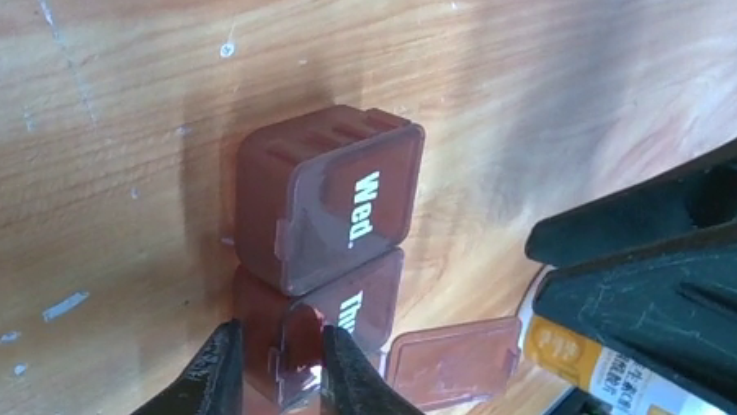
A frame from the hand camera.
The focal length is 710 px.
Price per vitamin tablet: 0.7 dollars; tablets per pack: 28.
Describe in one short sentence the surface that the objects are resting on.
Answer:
They are resting on a scuffed, light brown wooden surface.
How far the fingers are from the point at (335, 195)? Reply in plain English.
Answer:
The straight-line distance between the gripper tips and the point at (335, 195) is 0.036m.
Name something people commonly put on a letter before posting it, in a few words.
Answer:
A postage stamp
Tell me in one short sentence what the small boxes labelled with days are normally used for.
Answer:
They are normally used for sorting pills by the day of the week.
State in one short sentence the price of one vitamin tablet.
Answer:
One vitamin tablet costs 0.7 dollars.
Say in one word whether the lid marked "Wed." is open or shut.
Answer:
Shut
